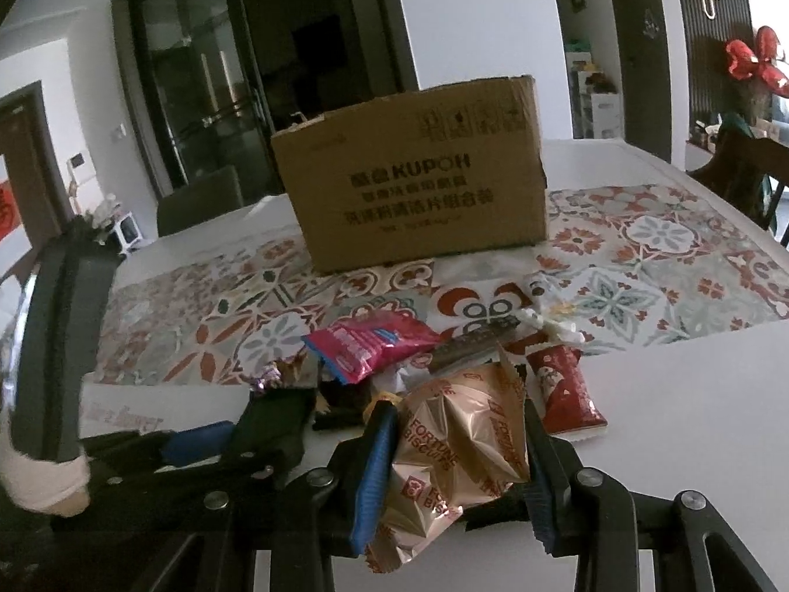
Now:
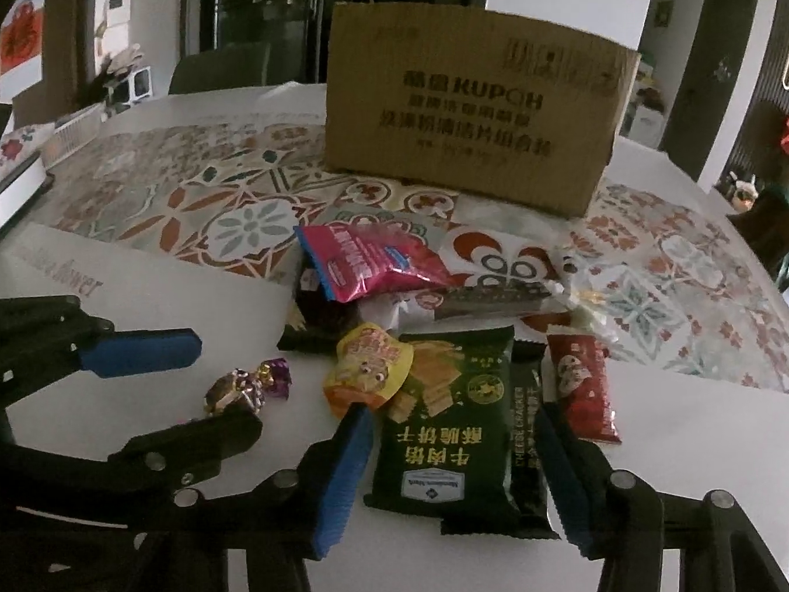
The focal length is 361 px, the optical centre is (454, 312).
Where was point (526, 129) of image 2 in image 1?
[465, 186]
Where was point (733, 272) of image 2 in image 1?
[704, 227]
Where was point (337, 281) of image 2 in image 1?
[346, 369]
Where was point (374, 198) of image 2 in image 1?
[365, 287]
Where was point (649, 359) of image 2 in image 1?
[628, 343]
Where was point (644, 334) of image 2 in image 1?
[620, 323]
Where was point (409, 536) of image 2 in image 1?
[446, 542]
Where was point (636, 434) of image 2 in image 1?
[622, 413]
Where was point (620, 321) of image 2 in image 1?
[595, 319]
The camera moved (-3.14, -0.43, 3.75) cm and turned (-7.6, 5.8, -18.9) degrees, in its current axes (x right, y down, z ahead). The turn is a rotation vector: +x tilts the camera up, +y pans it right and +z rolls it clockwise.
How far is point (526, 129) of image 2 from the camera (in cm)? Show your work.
Match in image 1: (465, 186)
Lens distortion: too large to triangulate
Estimated depth ≈ 23.8 cm
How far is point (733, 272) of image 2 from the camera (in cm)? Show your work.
Match in image 1: (704, 227)
Lens distortion: too large to triangulate
Estimated depth ≈ 29.0 cm
